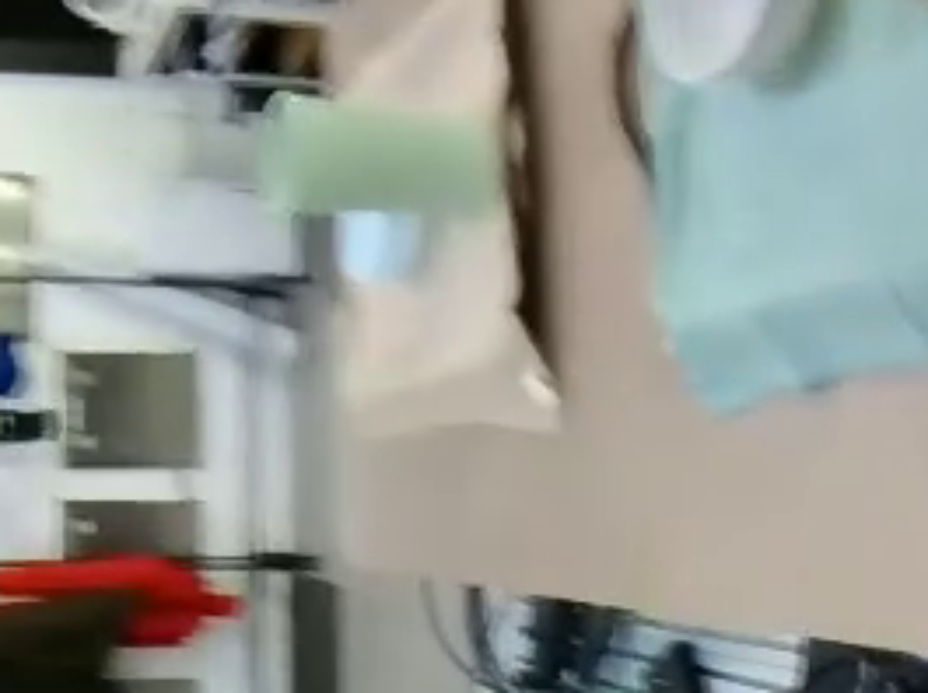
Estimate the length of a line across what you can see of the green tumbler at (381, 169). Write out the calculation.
Physical size ≈ 7.5 cm
Endpoints: (380, 206), (383, 105)
Size in the image = √((383 − 380)² + (206 − 105)²) = 101 px
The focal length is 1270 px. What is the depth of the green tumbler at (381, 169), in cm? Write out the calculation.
Distance = focal length × physical size / size in the image = 1270 × 7.5 / 101 = 94.3 cm
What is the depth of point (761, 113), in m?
0.587
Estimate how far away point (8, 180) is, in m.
4.225
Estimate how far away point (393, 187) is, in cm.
90.4
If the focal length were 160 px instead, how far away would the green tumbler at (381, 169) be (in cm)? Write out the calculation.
Distance = focal length × physical size / size in the image = 160 × 7.5 / 101 = 11.9 cm
